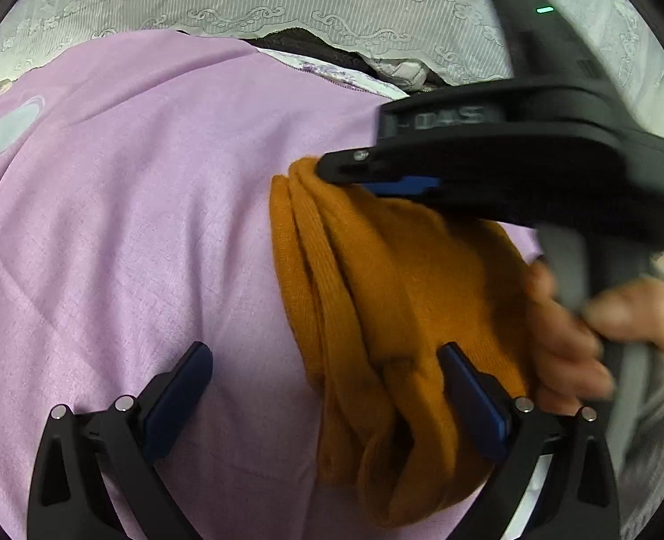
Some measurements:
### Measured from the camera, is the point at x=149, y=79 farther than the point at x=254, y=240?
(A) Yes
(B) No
(A)

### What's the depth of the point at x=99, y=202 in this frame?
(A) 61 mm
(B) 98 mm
(B)

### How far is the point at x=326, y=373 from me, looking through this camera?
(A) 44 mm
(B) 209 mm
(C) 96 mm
(C)

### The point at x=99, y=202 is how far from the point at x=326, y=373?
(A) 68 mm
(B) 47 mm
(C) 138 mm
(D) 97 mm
(C)

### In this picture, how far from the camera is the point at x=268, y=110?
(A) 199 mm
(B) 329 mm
(A)

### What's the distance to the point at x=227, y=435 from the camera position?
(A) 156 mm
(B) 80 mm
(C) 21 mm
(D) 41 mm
(B)

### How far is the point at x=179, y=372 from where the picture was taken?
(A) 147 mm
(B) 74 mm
(B)

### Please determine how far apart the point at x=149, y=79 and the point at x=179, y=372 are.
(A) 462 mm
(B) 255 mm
(B)

